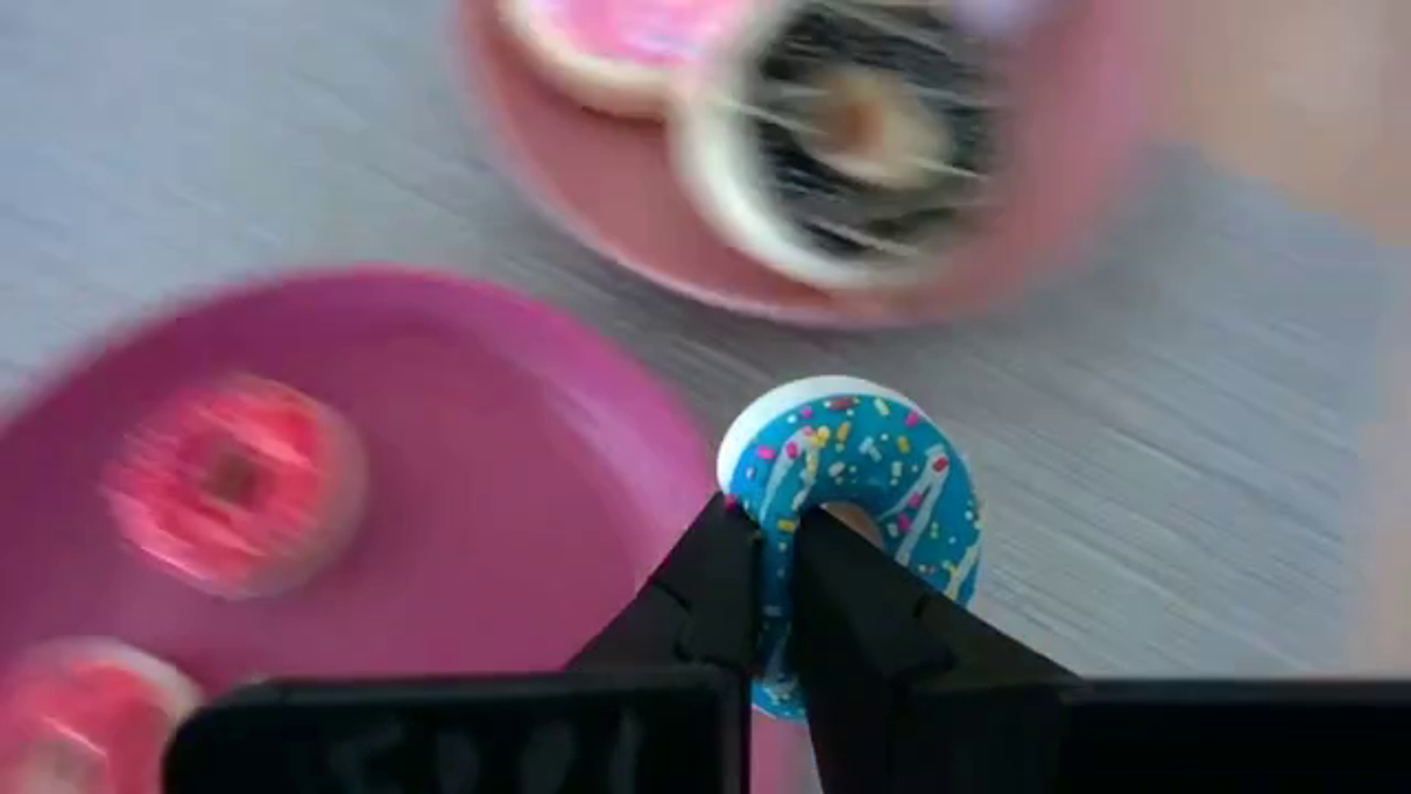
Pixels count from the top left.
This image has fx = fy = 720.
The small blue donut seen at [830, 442], as compared with the dark pink plate seen at [541, 488], is found further to the right in the image.
For the dark pink plate seen at [541, 488] to get to the small red donut seen at [237, 475], it must be dragged across the image to the left.
Camera depth of the small red donut seen at [237, 475] relative to the small blue donut seen at [830, 442]: farther.
With the dark pink plate seen at [541, 488] as reference, camera depth of the small blue donut seen at [830, 442]: closer.
